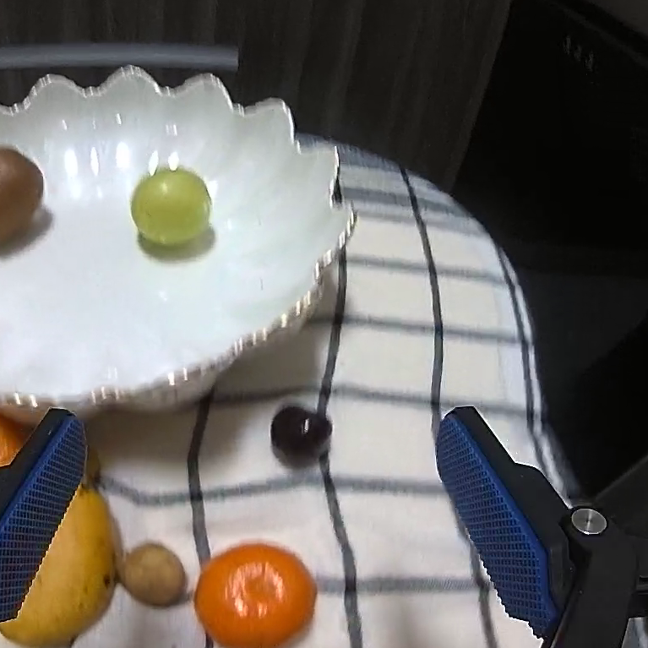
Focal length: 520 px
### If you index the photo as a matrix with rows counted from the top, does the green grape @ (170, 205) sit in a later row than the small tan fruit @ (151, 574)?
no

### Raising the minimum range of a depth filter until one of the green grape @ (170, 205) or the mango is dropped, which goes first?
the mango

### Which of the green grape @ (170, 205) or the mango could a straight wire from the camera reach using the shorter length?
the mango

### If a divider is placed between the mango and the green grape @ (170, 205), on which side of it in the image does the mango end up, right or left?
left

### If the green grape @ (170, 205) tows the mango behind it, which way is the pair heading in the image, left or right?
right

